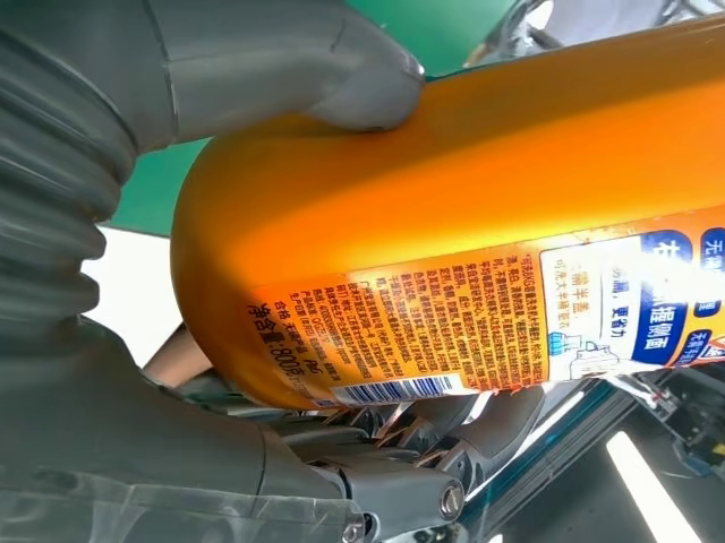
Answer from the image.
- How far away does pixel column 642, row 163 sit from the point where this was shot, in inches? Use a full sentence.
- The distance between the lens and pixel column 642, row 163 is 3.4 inches.
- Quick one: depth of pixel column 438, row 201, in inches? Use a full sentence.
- From where the picture was taken, pixel column 438, row 201 is about 3.8 inches away.
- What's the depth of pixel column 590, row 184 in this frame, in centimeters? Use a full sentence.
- The depth of pixel column 590, row 184 is 8.9 centimeters.
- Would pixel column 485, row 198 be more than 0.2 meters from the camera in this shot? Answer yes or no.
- No
